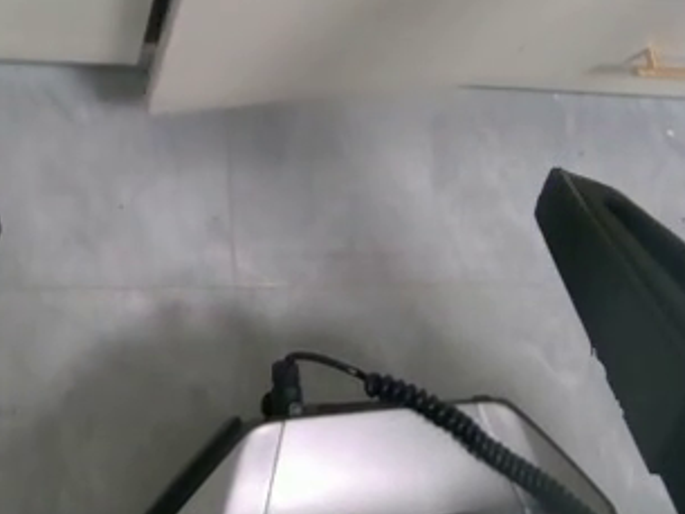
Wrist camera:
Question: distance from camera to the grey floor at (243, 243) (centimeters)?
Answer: I'd say 87.2 centimeters.

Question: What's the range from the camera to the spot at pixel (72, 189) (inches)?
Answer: 31.8 inches, roughly.

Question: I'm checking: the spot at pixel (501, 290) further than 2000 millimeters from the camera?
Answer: no

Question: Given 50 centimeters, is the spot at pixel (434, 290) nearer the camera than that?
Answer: no

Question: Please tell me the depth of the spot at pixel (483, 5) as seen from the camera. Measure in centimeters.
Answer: Close to 73.8 centimeters.

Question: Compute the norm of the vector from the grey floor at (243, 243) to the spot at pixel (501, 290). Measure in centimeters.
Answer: 34.4 centimeters

